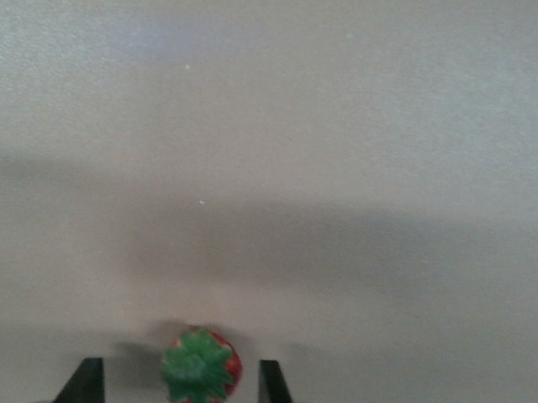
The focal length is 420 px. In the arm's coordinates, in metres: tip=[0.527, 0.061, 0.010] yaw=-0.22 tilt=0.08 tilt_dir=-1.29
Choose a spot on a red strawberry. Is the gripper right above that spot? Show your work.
Red strawberry: pixel (200, 366)
Going straight down, the gripper lands at: (184, 379)
Gap right in the image: about 0.006 m
Gap up in the image: about 0.009 m
Image right, in the arm's axes = (cos(yaw), sin(yaw)) = (cos(-0.22), sin(-0.22)) = (0.976, -0.218)
Image up, in the arm's axes = (-sin(yaw), cos(yaw)) = (0.218, 0.976)
Move = gap right * image right + gap up * image up = 0.006 * (0.976, -0.218) + 0.009 * (0.218, 0.976) = (0.008, 0.007) m
Goal = tip + move = (0.527, 0.061) + (0.008, 0.007) = (0.535, 0.068) m
Distance to move = sqrt(0.008^2 + 0.007^2) = 0.011 m
Lined up (within 0.02 m)? 0.011 < 0.02, so yes
